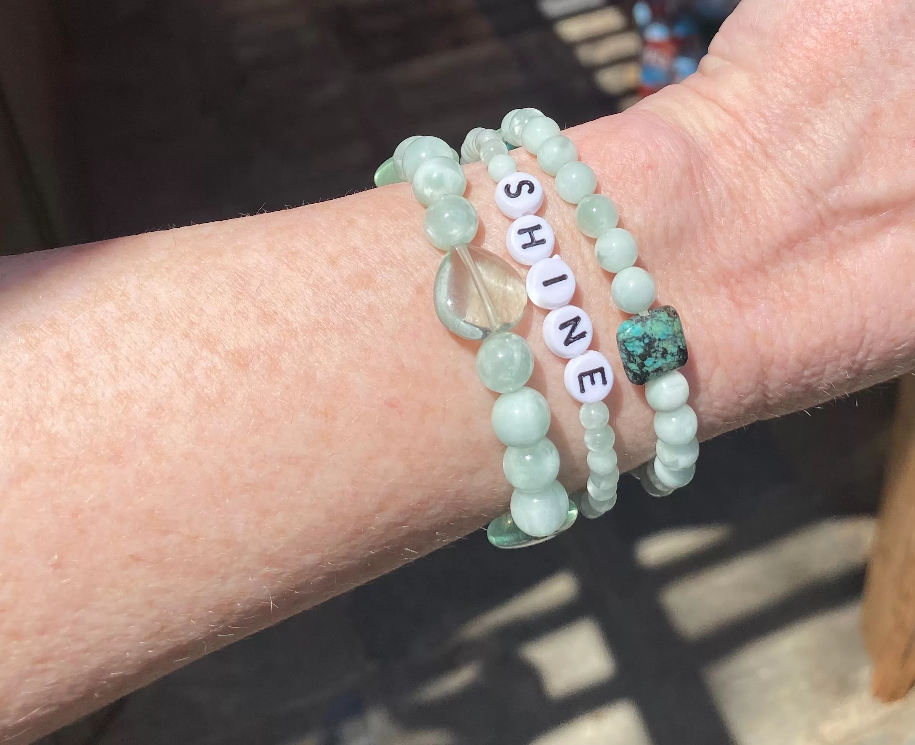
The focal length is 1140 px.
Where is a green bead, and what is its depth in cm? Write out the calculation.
Position in the image: (517, 535)
Edges: (487, 537), (577, 516)
Size in the image = √((577 − 487)² + (537 − 516)²) = 92 px
Actual size ≈ 1.4 cm
Distance from the camera = focal length × actual size / size in the image = 1140 × 1.4 / 92 = 17.3 cm
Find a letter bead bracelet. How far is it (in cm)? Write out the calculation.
Position in the image: (565, 324)
Edges: (474, 130), (613, 503)
Size in the image = √((613 − 474)² + (503 − 130)²) = 398 px
Actual size ≈ 5.6 cm
Distance from the camera = focal length × actual size / size in the image = 1140 × 5.6 / 398 = 16.0 cm
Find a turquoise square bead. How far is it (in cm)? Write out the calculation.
Position in the image: (652, 344)
Edges: (630, 380), (673, 309)
Size in the image = √((673 − 630)² + (380 − 309)²) = 83 px
Actual size ≈ 1.2 cm
Distance from the camera = focal length × actual size / size in the image = 1140 × 1.2 / 83 = 16.5 cm
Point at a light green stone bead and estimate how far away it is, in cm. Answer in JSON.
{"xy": [504, 363], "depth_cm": 15.2}
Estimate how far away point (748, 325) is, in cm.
17.3
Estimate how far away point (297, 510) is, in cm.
15.1
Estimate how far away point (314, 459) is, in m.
0.151
